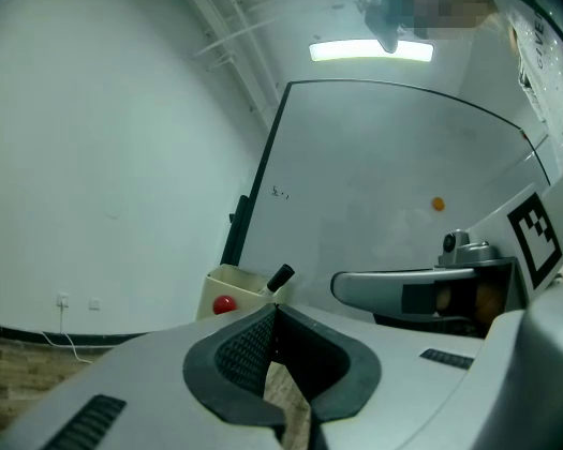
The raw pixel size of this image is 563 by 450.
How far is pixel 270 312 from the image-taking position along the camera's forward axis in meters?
0.095

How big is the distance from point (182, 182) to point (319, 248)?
1627mm

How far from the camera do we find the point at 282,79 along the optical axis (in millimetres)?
1986

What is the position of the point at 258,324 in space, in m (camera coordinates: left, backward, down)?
(0.013, -0.083, 0.057)

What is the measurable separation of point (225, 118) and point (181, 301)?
7.648ft

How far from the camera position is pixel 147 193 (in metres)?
1.131

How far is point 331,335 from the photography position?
6.7cm

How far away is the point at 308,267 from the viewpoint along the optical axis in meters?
0.311

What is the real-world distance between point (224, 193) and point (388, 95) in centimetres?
194.2

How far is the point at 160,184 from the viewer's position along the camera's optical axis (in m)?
1.232

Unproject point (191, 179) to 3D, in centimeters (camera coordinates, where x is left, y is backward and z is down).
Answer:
(95.1, -154.3, -48.9)

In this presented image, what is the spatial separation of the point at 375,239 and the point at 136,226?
1.587 metres

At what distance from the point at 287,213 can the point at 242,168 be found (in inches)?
87.06

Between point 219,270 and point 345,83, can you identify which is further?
point 345,83

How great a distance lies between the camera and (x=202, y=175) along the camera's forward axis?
1664 mm

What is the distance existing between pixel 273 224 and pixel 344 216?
154mm

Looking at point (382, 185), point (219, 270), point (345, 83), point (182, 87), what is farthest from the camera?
point (182, 87)

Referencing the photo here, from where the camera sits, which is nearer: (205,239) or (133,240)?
(133,240)

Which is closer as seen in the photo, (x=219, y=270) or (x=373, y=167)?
(x=219, y=270)

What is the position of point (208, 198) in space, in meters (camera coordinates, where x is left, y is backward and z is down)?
(0.853, -1.780, -0.312)

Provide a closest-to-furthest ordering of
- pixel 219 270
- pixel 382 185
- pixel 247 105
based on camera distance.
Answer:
pixel 219 270, pixel 382 185, pixel 247 105

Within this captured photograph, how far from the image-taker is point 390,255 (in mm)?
283

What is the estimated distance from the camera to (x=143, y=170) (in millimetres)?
1069
